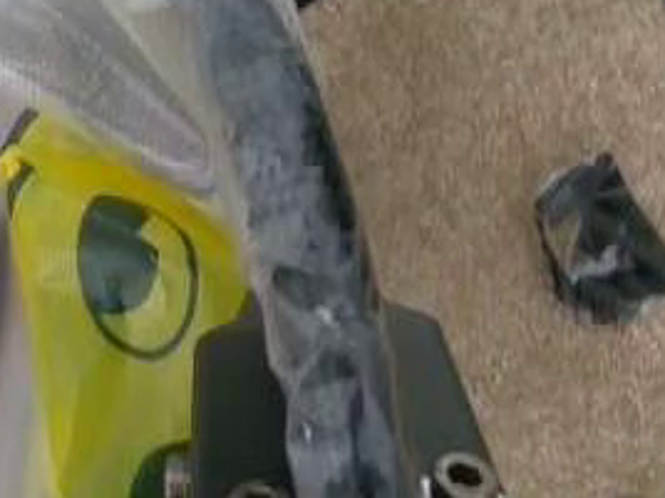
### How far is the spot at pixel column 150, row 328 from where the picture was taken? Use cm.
12.2

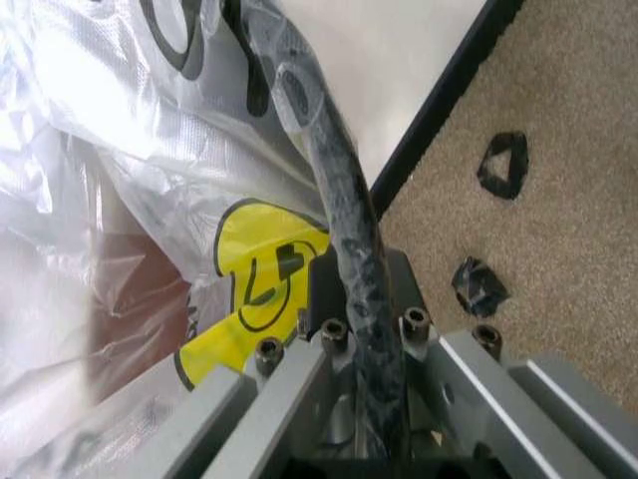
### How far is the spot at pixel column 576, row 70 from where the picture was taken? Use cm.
35.9

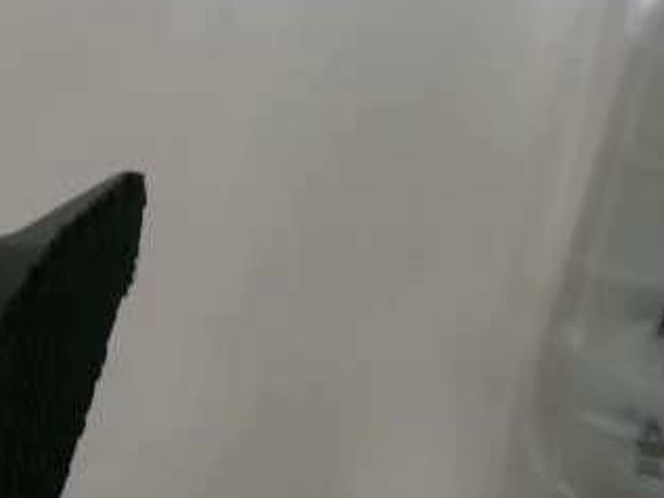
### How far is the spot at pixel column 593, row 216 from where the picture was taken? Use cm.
42.9

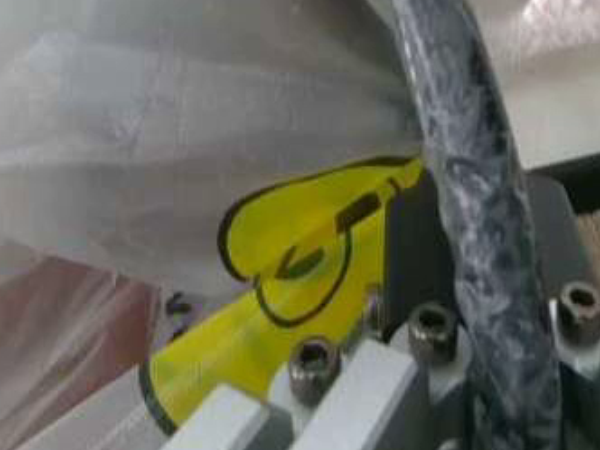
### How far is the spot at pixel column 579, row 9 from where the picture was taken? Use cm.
30.4

